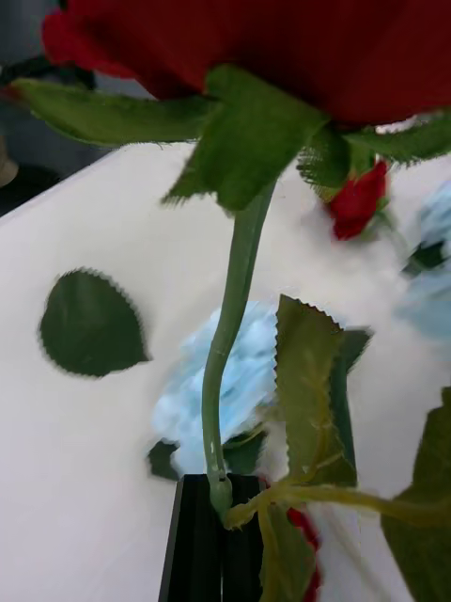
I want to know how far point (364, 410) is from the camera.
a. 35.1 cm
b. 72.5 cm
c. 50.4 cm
a

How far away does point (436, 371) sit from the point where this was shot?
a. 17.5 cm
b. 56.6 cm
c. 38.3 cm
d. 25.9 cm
c

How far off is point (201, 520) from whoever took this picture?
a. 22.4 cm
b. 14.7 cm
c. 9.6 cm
c

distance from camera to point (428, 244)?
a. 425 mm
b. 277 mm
a

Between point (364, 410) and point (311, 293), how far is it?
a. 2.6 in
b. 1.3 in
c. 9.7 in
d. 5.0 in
d

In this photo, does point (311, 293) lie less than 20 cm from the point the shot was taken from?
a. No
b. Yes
a

